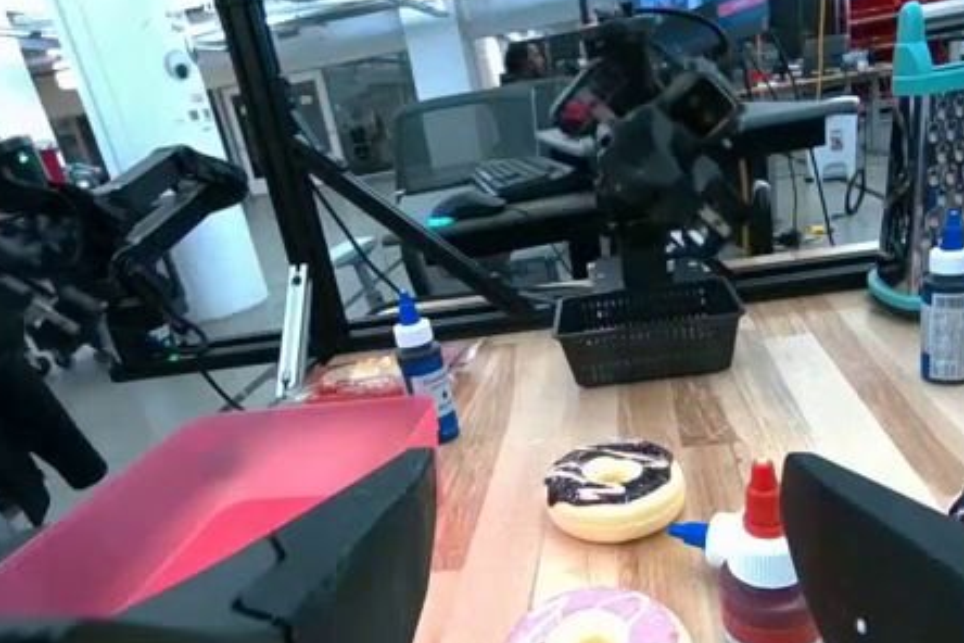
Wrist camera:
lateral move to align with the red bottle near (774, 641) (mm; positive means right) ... +59
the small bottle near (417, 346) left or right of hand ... left
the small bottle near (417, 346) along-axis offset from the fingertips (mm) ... 398
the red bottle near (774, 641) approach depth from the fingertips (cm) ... 7.6
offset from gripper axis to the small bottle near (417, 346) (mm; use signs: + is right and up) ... (-106, -119)
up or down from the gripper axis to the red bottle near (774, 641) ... down
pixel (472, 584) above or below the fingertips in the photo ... below
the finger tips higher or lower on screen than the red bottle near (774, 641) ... higher
